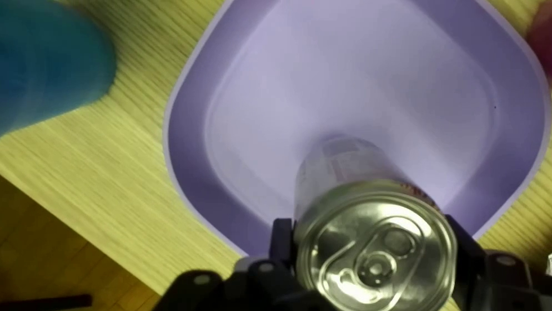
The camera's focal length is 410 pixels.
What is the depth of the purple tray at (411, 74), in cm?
21.5
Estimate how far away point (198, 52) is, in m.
0.212
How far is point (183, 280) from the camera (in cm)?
11.6
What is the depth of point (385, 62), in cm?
22.8
